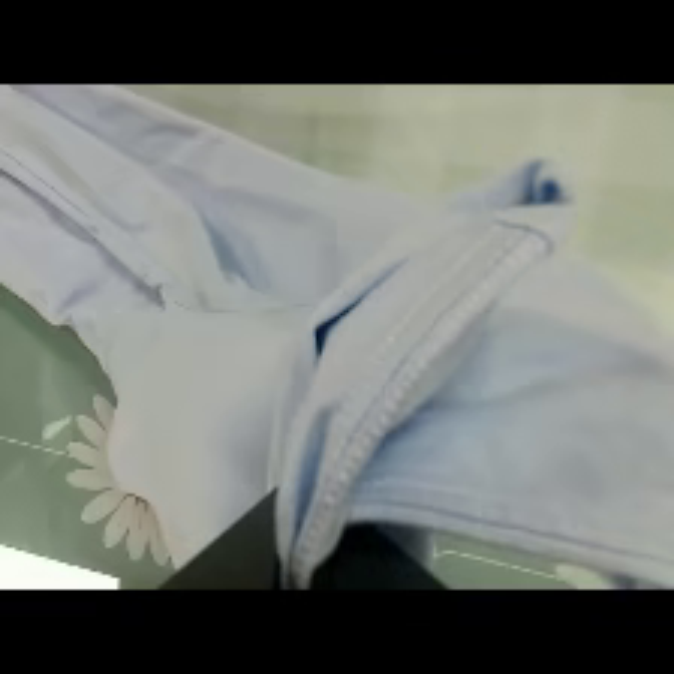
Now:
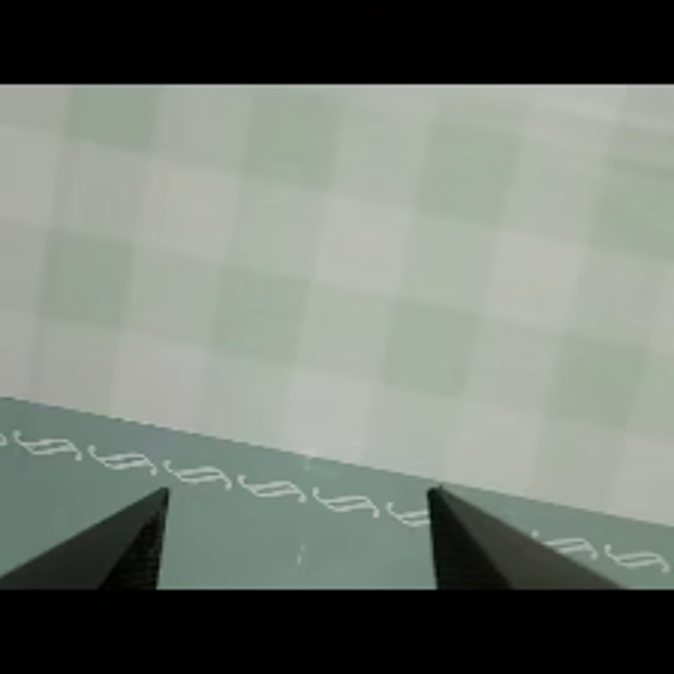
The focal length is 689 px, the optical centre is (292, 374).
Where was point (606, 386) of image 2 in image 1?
out of view
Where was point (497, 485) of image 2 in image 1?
out of view
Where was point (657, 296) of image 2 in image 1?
out of view
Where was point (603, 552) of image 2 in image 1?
out of view
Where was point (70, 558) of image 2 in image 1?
on the gripper
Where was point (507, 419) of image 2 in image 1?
out of view
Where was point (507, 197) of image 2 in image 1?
out of view
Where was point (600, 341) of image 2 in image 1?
out of view
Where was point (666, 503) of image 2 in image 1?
out of view
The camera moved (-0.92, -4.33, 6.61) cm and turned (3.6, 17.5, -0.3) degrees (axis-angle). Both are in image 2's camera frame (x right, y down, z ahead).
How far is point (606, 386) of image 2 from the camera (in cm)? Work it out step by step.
In image 1: out of view, so can't triangulate
Depth ≈ 32.3 cm
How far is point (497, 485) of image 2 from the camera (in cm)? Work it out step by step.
In image 1: out of view, so can't triangulate
Depth ≈ 32.7 cm
